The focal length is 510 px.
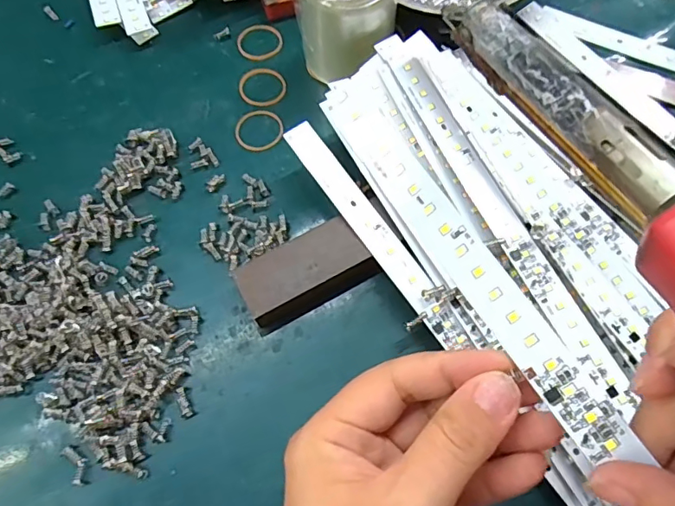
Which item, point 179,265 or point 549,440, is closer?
point 549,440

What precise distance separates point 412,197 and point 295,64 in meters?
0.207

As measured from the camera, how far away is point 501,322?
18.3cm

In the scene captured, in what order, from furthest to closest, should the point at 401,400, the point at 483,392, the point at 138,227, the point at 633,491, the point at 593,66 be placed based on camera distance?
1. the point at 593,66
2. the point at 138,227
3. the point at 401,400
4. the point at 483,392
5. the point at 633,491

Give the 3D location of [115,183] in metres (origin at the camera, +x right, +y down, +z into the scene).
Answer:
(-0.139, -0.044, 0.322)

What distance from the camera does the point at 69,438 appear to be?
0.875 ft

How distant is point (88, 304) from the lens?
28.6cm

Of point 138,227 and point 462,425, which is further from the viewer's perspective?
point 138,227

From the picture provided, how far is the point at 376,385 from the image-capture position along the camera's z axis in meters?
0.195

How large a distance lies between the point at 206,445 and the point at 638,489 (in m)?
0.199

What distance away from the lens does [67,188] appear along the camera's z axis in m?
0.325

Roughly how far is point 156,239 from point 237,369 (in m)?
0.097

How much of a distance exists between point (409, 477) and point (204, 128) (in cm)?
26.1

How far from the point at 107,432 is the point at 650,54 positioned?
1.371ft

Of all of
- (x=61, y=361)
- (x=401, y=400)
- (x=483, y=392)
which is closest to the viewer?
(x=483, y=392)

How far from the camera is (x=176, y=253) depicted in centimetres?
30.8

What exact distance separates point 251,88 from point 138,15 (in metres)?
0.101

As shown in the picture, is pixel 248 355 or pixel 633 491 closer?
pixel 633 491

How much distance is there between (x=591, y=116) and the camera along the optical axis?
0.414 feet

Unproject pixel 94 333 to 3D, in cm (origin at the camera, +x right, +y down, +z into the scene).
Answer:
(-13.1, 4.4, 27.8)

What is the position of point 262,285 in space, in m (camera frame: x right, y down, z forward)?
(-0.040, 0.017, 0.277)

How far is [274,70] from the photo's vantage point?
0.361 metres

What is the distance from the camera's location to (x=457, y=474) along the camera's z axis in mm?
162
